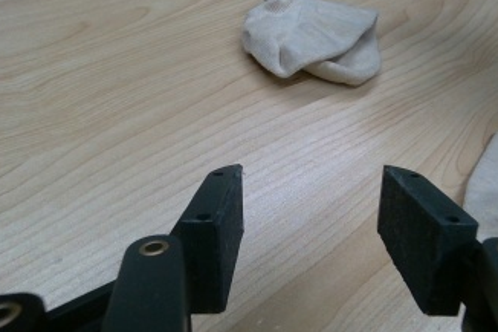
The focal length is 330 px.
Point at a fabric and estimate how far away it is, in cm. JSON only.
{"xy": [309, 34], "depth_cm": 20.8}
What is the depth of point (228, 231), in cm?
8.1
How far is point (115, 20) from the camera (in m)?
0.226
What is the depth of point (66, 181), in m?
0.156
